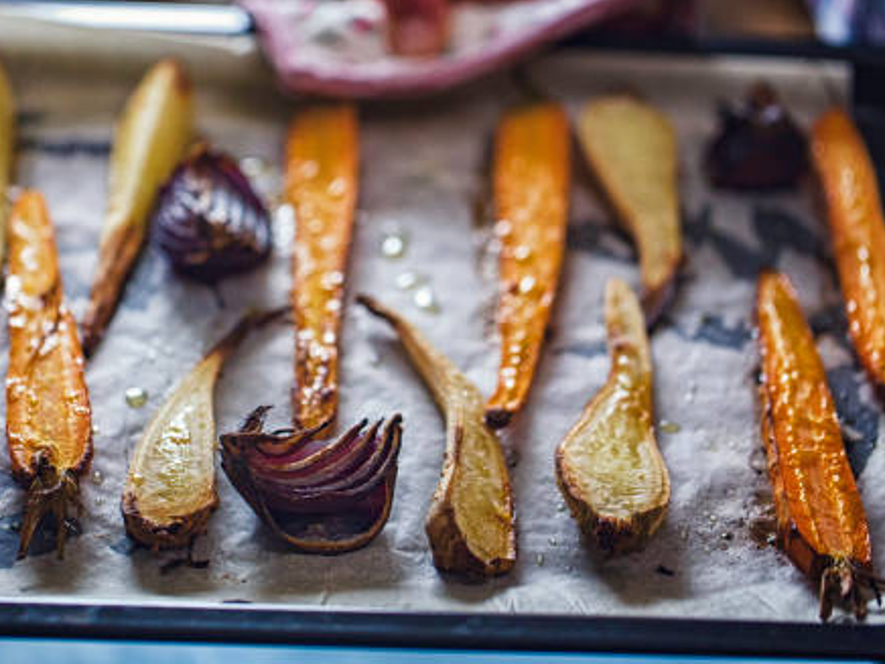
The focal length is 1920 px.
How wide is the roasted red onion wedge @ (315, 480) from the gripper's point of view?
4.9 centimetres.
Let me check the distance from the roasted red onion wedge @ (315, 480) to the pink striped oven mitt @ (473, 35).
25.6 centimetres.
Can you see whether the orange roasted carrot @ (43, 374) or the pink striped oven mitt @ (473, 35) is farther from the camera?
The pink striped oven mitt.
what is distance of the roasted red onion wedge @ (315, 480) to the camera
56.0 centimetres.
